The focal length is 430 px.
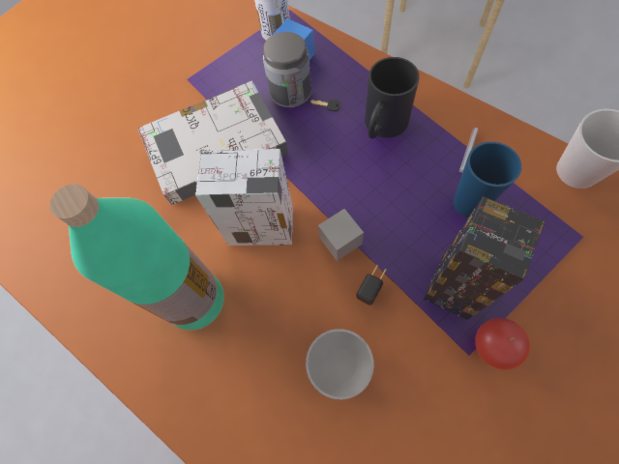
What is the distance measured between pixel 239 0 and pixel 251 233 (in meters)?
0.533

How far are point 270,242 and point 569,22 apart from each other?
2089 millimetres

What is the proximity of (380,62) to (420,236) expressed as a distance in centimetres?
26.6

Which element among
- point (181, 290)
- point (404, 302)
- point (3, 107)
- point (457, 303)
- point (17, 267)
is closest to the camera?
point (181, 290)

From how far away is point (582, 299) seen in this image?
0.581 metres

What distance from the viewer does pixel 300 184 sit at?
2.217ft

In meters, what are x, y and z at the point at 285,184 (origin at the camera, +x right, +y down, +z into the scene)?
(-0.032, -0.064, 0.570)

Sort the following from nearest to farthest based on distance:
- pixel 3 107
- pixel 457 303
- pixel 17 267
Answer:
pixel 457 303 < pixel 17 267 < pixel 3 107

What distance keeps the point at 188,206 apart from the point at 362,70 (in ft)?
1.273

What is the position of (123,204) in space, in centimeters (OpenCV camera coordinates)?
(-16.5, -2.4, 37.8)

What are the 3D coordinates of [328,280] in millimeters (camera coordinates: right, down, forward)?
(27, 70, 613)

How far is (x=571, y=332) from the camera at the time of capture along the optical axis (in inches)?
22.26

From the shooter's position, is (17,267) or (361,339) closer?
(361,339)

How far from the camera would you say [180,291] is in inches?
18.42

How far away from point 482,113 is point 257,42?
1.400 ft

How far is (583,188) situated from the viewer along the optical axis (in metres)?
0.643

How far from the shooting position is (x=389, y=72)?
0.659m

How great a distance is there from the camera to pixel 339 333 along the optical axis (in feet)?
1.841

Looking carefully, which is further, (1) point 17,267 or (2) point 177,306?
(1) point 17,267

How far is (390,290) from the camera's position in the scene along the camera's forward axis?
0.602 metres

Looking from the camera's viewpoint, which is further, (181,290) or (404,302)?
(404,302)

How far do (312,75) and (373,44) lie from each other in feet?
4.596

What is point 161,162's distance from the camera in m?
0.667
